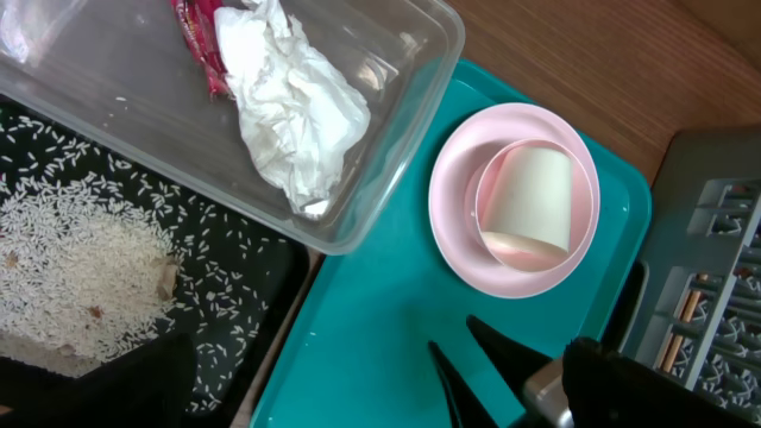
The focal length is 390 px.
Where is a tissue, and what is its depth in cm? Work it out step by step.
Position in the image: (304, 113)
Opposite edges: (215, 23), (341, 170)
Apparent size = sqrt((341 - 215)^2 + (170 - 23)^2) = 194 px
Real size ≈ 14.1 cm
Depth = focal length * real size / apparent size = 390 * 14.1 / 194 = 28.3 cm
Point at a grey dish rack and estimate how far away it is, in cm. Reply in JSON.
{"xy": [693, 337], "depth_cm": 34.7}
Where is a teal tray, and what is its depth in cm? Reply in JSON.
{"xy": [389, 301], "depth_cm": 36.3}
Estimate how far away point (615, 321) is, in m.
0.408
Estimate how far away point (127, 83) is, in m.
0.300
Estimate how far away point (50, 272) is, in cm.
29.3
